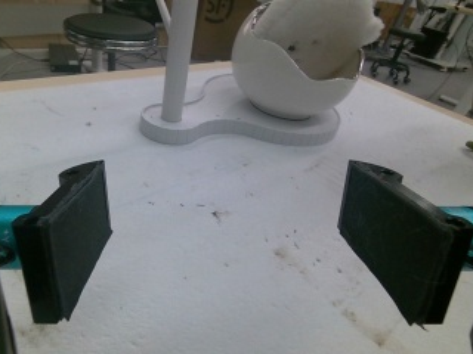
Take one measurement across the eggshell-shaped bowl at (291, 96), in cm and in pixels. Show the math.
Real span ~ 12.6 cm
Edges: (233, 46), (345, 95)
Span in the image = sqrt((345 - 233)**2 + (95 - 46)**2) = 122 px
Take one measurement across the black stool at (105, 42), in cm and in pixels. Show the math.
Real span ~ 27.0 cm
Edges: (73, 42), (155, 42)
Span in the image = 155 - 73 = 82 px
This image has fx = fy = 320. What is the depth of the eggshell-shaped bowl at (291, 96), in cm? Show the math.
Distance from the camera = focal length * real span / span in the image = 320 * 12.6 / 122 = 33.0 cm
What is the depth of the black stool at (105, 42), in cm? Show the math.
Distance from the camera = focal length * real span / span in the image = 320 * 27.0 / 82 = 105.4 cm
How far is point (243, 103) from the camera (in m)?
0.370
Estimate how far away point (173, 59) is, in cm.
27.6
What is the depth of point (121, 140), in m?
0.291
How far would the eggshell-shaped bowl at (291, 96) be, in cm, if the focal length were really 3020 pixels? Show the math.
Distance from the camera = focal length * real span / span in the image = 3020 * 12.6 / 122 = 311.9 cm
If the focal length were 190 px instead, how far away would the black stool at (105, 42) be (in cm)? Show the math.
Distance from the camera = focal length * real span / span in the image = 190 * 27.0 / 82 = 62.6 cm
